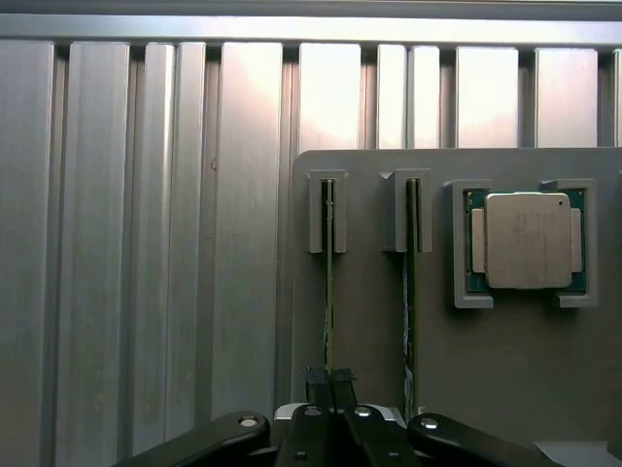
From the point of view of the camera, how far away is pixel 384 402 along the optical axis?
0.595 ft

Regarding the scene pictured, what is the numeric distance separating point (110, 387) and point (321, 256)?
126mm

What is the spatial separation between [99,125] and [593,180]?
24.0cm

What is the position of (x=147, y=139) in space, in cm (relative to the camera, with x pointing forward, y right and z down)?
(19.5, -8.4, -5.0)

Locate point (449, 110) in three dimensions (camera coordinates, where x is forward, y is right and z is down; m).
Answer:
(0.194, 0.071, -0.065)

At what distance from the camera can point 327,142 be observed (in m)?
0.192

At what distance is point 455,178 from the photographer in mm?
184

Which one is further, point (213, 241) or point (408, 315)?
point (213, 241)

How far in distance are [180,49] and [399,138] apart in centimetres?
12.2

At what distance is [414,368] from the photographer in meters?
0.163

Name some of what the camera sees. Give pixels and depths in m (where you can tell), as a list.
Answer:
- processor (528, 241): 0.168 m
- grey holder (369, 327): 0.183 m
- ram (328, 282)

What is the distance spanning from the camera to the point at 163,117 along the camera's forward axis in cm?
19.5

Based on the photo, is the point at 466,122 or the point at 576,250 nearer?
the point at 576,250

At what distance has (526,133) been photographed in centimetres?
19.4

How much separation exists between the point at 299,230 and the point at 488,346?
0.348ft

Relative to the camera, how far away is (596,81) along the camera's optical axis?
0.191 metres

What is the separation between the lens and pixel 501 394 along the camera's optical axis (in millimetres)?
181
